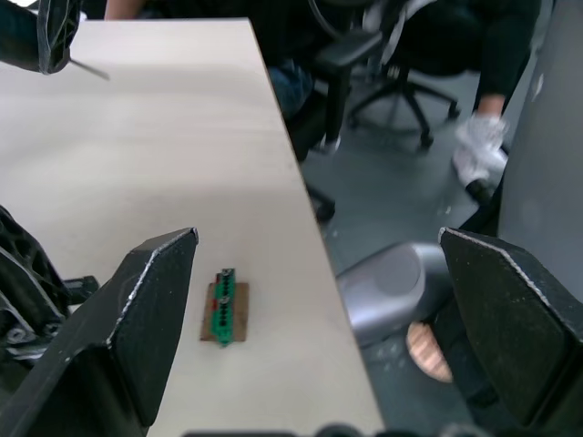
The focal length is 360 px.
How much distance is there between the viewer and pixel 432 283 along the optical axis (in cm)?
38.7

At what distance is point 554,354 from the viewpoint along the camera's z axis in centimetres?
6.1

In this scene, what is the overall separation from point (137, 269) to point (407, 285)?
376 millimetres

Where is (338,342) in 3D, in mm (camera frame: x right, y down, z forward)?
(30, 78, 221)

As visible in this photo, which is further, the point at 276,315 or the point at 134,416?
the point at 276,315

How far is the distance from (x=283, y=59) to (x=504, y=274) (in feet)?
2.886

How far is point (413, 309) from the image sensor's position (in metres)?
0.396

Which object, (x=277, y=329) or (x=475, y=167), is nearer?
(x=277, y=329)

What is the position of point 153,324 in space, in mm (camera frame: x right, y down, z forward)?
(-27, 21, 70)

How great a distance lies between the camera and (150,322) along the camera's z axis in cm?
6.8

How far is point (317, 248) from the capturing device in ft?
0.894

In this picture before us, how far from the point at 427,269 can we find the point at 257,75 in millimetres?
319

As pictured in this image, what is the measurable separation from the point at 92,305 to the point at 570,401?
0.083 meters

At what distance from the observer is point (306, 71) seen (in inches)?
35.58

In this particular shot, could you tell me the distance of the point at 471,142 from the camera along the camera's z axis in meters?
1.174

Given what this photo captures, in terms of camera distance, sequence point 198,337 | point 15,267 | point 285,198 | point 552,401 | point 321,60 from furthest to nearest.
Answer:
1. point 321,60
2. point 285,198
3. point 198,337
4. point 15,267
5. point 552,401

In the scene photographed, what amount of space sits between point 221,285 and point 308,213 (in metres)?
0.101

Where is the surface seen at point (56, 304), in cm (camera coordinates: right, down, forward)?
(-9.9, 3.7, 15.0)

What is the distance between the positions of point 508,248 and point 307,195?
24.1cm

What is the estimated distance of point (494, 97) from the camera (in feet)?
3.741

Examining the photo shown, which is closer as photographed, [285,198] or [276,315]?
[276,315]

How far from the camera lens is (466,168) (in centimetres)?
136.3

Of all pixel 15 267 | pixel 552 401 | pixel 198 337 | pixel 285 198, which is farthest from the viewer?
pixel 285 198
